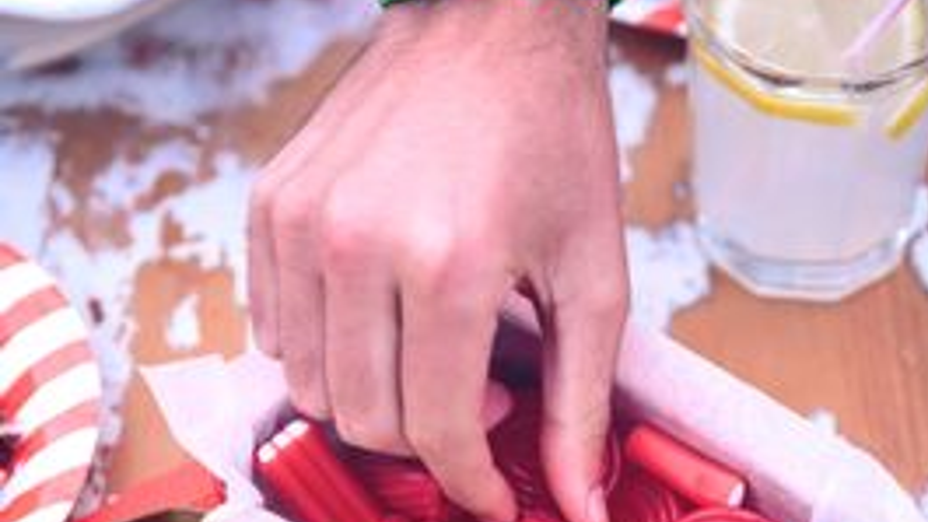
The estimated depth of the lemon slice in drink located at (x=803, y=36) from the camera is 72.6 centimeters.
